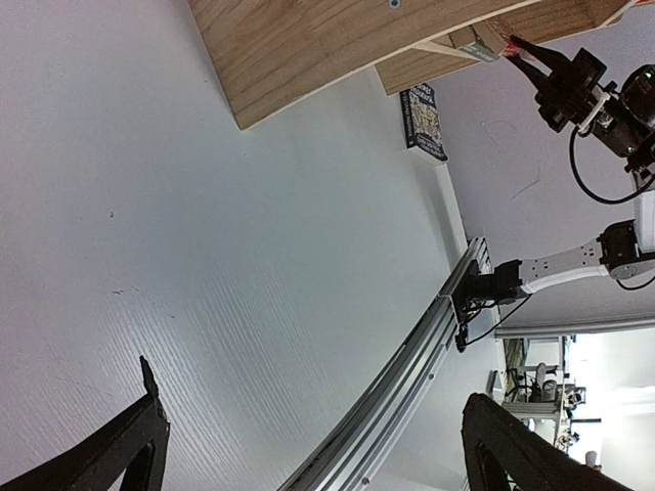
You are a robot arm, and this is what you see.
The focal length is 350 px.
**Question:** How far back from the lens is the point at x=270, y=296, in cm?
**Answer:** about 36 cm

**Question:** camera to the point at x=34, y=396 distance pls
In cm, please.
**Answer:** about 18 cm

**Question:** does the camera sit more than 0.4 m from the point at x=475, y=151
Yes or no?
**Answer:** yes

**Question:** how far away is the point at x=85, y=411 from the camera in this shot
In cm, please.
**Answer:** about 20 cm

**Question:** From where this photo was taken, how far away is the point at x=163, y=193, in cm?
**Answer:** about 29 cm

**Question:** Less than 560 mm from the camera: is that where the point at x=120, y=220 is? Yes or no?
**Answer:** yes

